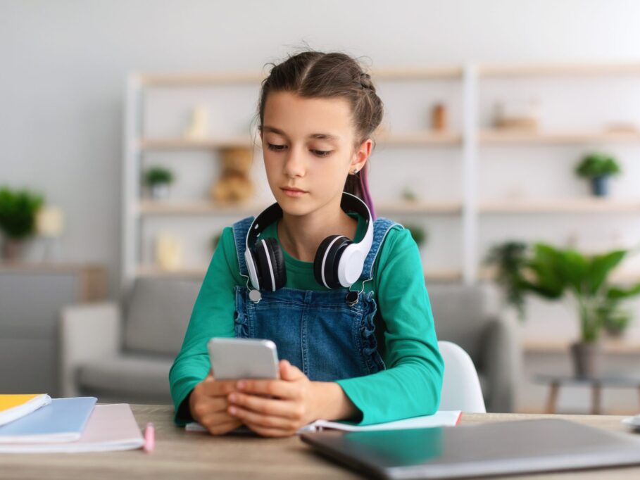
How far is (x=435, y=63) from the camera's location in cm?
499

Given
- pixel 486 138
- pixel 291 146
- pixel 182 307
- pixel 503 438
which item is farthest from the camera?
pixel 486 138

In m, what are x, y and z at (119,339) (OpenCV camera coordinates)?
(-1.05, 0.52, 4.12)

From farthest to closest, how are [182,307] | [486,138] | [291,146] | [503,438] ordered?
[486,138], [182,307], [291,146], [503,438]

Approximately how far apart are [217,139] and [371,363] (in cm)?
388

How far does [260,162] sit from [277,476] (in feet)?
14.4

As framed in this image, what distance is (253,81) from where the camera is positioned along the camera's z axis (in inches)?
193

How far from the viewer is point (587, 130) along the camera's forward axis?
189 inches

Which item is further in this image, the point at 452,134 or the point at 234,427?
the point at 452,134

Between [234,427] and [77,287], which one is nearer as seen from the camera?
[234,427]

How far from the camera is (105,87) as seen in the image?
5257 millimetres

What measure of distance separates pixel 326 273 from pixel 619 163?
410 centimetres

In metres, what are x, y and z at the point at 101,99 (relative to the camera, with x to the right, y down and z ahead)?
(-1.46, -0.94, 5.26)

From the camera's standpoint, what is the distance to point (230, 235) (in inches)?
50.1

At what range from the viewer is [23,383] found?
182 inches

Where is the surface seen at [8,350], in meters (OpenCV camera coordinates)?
(-1.87, 0.66, 4.71)

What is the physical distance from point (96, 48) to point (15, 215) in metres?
1.23

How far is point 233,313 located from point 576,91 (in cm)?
410

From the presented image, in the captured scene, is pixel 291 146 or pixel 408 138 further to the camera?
pixel 408 138

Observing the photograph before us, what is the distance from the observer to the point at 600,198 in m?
4.64

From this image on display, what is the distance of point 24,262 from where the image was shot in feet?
16.2

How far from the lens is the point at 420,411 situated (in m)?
0.98

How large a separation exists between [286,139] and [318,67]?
0.54 feet
